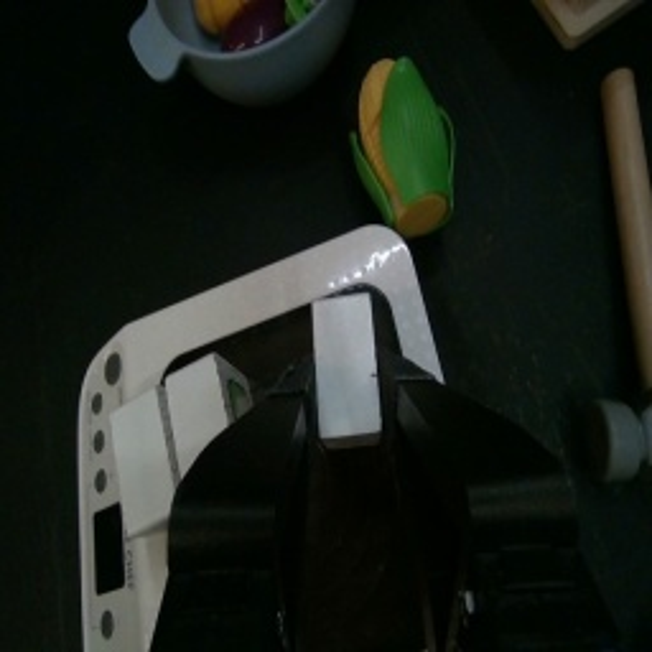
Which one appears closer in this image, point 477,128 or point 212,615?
point 212,615

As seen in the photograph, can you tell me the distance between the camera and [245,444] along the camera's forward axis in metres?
0.09

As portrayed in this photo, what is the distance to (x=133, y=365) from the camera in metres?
0.20

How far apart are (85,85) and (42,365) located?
0.15 meters

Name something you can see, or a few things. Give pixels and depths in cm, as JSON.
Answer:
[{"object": "white scale", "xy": [154, 434], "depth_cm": 14.8}]

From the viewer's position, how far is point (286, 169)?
22.9 centimetres

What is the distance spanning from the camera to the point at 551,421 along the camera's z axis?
0.17 meters

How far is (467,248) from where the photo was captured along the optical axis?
0.20 meters

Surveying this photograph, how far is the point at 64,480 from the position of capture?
0.21 meters

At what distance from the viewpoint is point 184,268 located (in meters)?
0.22

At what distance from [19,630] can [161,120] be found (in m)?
0.22

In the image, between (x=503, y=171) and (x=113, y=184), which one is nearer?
(x=503, y=171)

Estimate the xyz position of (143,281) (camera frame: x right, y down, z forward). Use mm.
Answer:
(-105, -18, 227)

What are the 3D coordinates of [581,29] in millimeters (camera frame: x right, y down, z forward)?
(133, -115, 207)

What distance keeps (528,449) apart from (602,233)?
0.491 ft

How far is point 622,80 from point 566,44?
1.44 inches

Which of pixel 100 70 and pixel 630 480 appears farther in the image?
pixel 100 70

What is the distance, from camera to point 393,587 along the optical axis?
0.527 feet
